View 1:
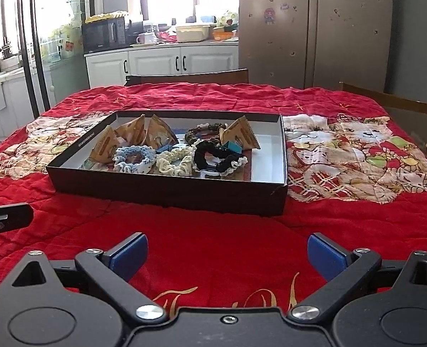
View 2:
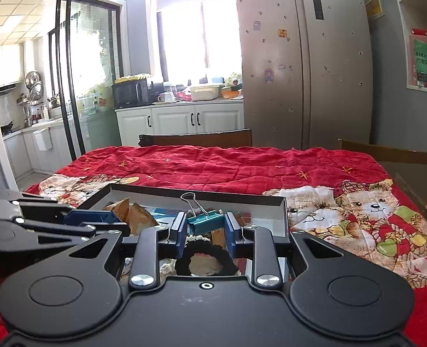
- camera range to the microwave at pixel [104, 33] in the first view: 1864 mm
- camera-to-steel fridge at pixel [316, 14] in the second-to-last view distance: 1201 mm
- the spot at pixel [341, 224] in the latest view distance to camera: 279 mm
